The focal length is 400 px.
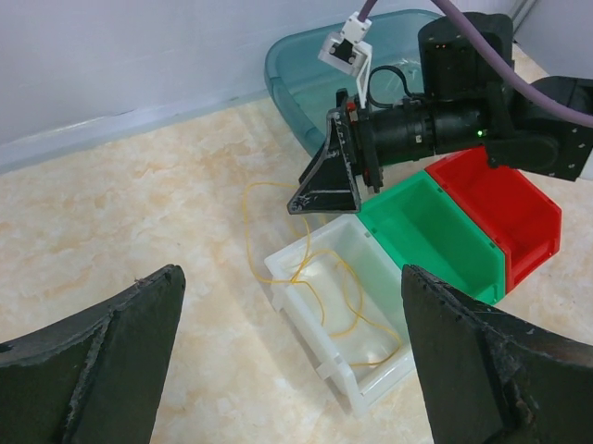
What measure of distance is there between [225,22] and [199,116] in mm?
137

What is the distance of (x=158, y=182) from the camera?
1.755ft

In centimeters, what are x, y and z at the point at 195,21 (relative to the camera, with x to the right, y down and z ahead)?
(-13.2, -26.1, 51.6)

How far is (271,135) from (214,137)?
0.08 meters

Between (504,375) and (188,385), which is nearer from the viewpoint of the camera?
(504,375)

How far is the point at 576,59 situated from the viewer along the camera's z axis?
0.81 m

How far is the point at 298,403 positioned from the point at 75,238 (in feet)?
1.07

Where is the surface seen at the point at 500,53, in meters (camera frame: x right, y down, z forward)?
(0.158, -0.131, 0.309)

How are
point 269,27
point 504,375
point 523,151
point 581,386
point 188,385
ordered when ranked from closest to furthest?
point 581,386
point 504,375
point 523,151
point 188,385
point 269,27

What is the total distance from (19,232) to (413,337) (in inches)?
19.81

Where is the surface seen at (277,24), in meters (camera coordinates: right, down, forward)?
(-0.028, -0.292, 0.588)

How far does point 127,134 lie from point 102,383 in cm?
54.6

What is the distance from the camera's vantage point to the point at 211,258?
1.616 ft

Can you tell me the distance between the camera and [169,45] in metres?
0.53

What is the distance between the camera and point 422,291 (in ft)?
0.41

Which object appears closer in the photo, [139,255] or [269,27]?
[139,255]

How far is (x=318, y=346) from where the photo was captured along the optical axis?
0.40 meters

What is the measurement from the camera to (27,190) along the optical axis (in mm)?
500

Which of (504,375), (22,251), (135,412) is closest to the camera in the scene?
(504,375)

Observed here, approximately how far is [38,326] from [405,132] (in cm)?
43.0

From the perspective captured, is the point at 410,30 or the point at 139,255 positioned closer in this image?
the point at 139,255

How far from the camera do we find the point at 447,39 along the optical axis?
12.29 inches

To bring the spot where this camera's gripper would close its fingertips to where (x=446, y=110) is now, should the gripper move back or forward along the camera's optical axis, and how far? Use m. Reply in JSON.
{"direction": "forward", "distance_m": 0.207}

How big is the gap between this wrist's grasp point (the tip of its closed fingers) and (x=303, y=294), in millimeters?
342

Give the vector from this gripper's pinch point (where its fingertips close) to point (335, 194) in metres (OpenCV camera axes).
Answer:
(0.041, -0.047, 0.252)

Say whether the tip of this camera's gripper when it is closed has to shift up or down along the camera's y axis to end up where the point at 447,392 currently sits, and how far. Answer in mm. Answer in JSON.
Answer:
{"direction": "down", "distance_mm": 25}

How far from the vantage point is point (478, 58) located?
1.033 ft
